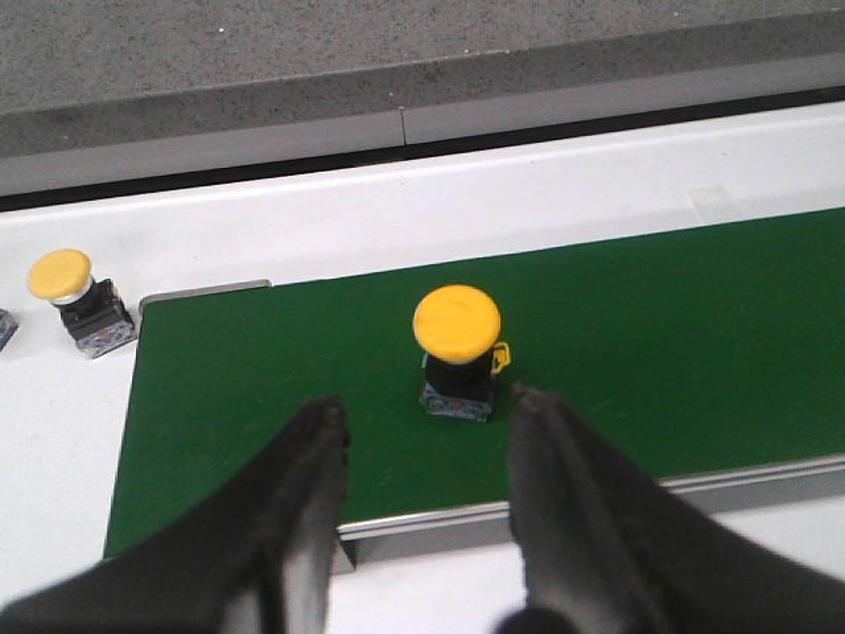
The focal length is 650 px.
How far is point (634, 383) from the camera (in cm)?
33.7
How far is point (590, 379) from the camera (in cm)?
34.0
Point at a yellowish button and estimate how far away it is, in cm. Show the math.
Pixel: (456, 317)
Edges: (413, 324), (499, 324)
Apparent size = 499 - 413 = 86 px
True size ≈ 3.9 cm
Depth = focal length · true size / apparent size = 650 · 3.9 / 86 = 29.5 cm
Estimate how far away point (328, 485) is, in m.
0.102
